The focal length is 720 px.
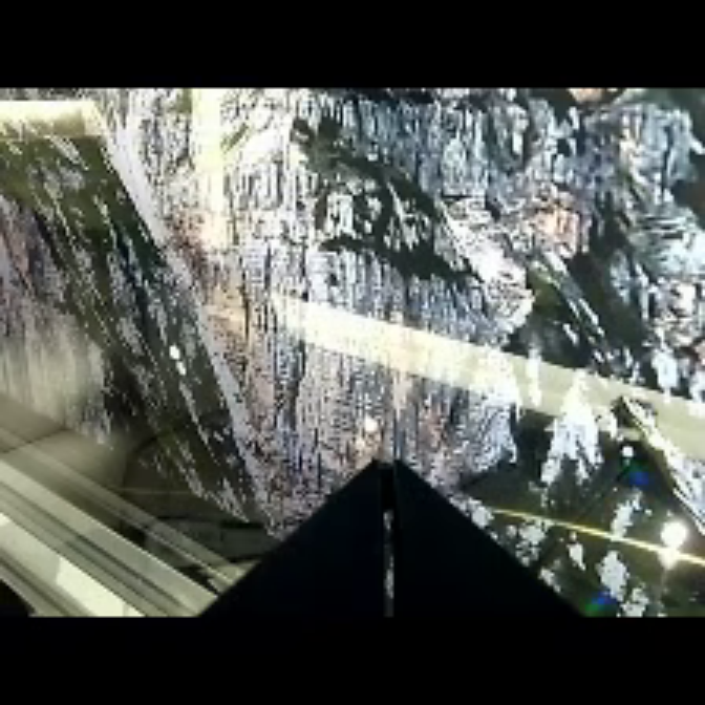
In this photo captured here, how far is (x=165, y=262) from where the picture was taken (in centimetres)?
48.7

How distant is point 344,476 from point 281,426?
5.4 cm

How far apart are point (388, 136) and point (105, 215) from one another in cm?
23.9

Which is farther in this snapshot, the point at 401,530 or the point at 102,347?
the point at 102,347

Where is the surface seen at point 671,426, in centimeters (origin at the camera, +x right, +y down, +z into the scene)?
(15.4, 1.4, 30.5)

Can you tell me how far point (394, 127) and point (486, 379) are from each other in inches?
5.13

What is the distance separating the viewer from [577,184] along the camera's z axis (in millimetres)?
302

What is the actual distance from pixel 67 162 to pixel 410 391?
0.31 meters

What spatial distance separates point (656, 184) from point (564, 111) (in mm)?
48

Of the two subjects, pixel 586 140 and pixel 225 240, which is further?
pixel 225 240

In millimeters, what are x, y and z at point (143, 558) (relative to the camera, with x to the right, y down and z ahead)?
(-136, 138, 600)

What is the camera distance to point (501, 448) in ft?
1.19

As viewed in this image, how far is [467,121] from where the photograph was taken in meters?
0.33

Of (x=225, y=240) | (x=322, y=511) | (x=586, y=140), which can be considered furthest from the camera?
(x=225, y=240)

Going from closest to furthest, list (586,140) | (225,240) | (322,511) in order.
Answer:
(322,511), (586,140), (225,240)

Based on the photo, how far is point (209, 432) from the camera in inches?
20.11

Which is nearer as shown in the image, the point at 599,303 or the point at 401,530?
the point at 401,530

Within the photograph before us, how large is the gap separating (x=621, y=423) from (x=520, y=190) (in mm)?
112

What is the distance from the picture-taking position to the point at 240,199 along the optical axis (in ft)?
1.40

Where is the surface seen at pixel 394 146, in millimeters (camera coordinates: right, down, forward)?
(43, -120, 353)

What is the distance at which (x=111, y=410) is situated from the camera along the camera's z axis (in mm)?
578

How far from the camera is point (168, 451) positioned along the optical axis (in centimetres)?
54.7

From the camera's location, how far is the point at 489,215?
0.33 metres
